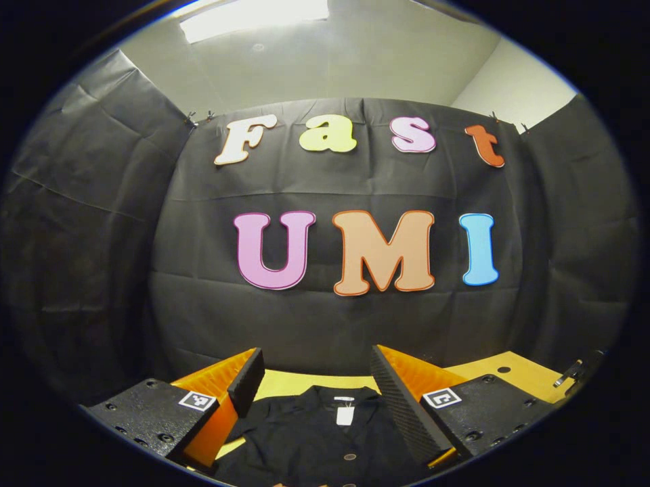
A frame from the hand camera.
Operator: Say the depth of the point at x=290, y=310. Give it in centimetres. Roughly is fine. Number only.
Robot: 66
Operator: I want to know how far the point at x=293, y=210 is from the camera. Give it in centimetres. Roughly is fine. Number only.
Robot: 71
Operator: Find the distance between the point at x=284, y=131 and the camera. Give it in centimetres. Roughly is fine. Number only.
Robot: 80
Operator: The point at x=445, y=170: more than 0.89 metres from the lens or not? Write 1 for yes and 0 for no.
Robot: 0
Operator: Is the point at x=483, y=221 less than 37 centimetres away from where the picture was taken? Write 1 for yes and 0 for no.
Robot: 0
